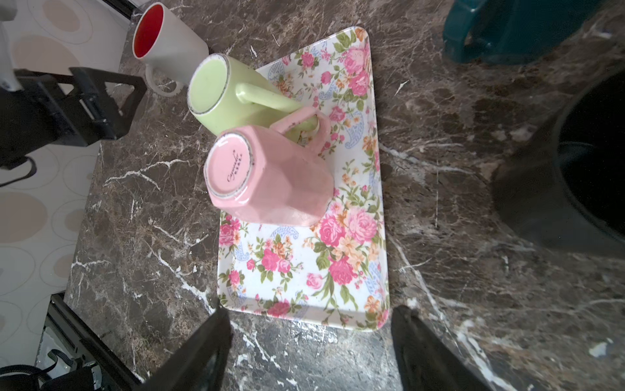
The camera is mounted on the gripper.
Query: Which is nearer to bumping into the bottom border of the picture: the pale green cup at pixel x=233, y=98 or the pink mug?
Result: The pink mug
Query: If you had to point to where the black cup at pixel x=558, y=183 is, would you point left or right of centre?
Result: Right
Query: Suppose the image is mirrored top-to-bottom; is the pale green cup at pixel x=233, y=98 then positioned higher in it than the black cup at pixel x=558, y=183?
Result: No
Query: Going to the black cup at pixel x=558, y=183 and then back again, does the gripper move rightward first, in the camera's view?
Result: Yes
